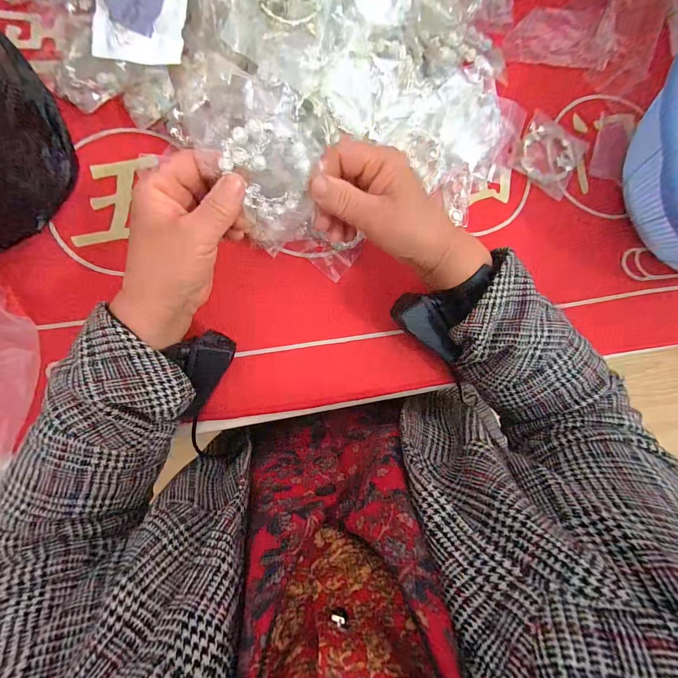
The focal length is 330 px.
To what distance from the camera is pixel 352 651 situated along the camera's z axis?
5.79 inches

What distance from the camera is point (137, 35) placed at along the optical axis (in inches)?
11.00

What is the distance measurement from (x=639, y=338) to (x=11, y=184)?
26.65 inches

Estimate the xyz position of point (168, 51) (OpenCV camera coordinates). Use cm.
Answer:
(-14.5, -24.4, 28.4)

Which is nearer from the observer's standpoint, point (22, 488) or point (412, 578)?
point (412, 578)

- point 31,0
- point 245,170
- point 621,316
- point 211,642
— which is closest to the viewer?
point 211,642

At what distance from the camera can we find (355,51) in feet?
0.88

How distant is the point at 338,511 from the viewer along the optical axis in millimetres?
230

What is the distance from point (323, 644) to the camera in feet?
0.48

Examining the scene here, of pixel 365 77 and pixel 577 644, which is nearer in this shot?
pixel 577 644

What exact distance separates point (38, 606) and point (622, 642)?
0.29 meters

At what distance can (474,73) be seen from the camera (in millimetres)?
314

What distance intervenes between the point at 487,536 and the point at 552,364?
0.489 ft

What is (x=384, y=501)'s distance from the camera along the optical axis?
0.651 feet

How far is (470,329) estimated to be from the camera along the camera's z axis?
9.92 inches

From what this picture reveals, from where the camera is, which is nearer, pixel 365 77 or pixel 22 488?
pixel 22 488

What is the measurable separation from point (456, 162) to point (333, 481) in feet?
1.03

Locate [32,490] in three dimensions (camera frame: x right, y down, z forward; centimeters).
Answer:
(-20.3, 10.0, 22.2)

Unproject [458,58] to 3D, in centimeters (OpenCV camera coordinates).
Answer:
(11.3, -26.6, 31.7)

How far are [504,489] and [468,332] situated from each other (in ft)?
0.36

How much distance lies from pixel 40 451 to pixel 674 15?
71.3cm

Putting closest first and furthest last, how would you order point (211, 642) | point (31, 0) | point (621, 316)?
1. point (211, 642)
2. point (31, 0)
3. point (621, 316)

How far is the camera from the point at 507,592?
5.89 inches
